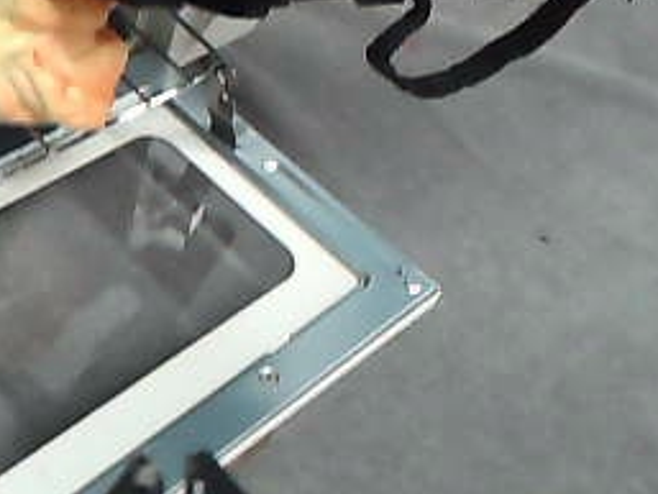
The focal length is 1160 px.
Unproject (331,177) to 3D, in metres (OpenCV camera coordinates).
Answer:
(0.001, -0.032, 0.540)

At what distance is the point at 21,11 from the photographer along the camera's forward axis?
0.366m

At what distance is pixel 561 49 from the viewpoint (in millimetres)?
656

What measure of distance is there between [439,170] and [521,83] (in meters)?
0.093

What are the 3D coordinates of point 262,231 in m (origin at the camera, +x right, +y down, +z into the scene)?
(-0.029, -0.007, 0.504)

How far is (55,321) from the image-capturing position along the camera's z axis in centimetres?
44.2

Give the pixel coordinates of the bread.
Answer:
(24,8)

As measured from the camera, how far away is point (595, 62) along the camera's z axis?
65.5 cm

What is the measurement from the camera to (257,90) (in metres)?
0.564

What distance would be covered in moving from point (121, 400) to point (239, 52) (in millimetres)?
242

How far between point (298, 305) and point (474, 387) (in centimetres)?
9.0

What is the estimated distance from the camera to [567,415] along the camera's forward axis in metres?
0.491

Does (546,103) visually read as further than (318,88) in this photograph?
Yes

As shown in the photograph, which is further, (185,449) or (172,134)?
(172,134)

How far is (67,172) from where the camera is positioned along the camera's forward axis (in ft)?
1.601

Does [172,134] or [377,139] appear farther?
[377,139]

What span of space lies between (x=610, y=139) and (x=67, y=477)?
0.363 meters

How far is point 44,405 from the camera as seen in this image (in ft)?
1.367
